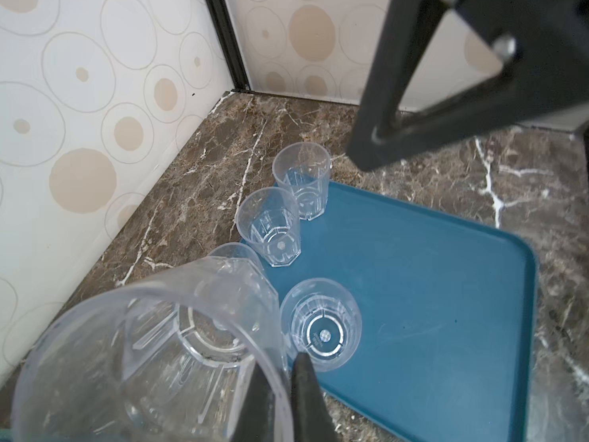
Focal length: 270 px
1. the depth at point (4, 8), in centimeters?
31 centimeters
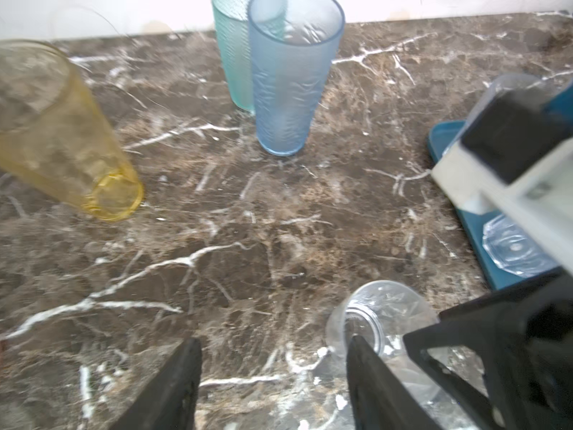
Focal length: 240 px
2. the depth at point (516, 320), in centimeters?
10 centimeters
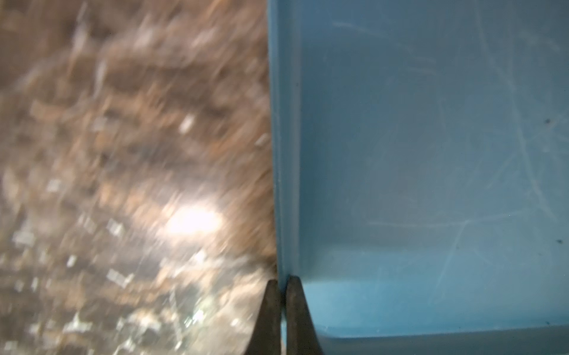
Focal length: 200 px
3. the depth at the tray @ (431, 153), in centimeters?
8 centimeters
